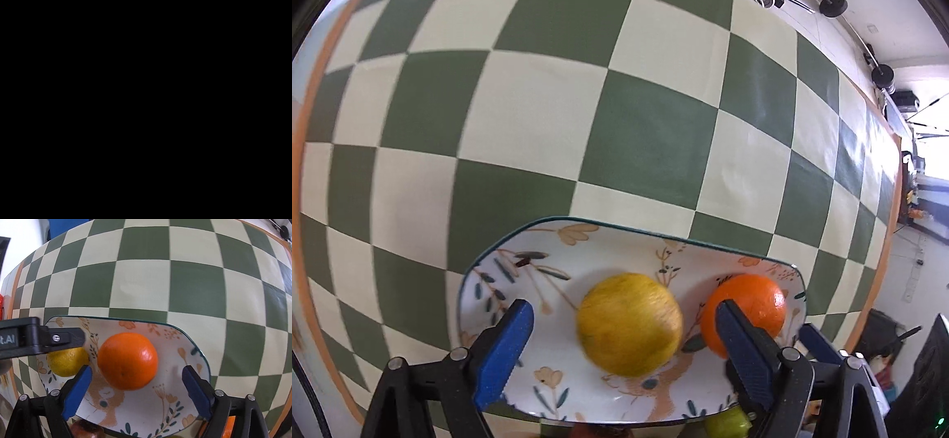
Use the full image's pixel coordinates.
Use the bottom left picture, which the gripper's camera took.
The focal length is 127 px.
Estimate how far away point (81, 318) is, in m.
0.150
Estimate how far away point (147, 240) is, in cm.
15.5
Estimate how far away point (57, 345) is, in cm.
8.7
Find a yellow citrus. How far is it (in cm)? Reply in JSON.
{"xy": [65, 363], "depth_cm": 12.2}
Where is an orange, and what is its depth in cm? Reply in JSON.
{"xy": [127, 361], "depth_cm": 10.8}
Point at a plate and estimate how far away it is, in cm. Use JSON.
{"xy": [178, 336], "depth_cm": 12.2}
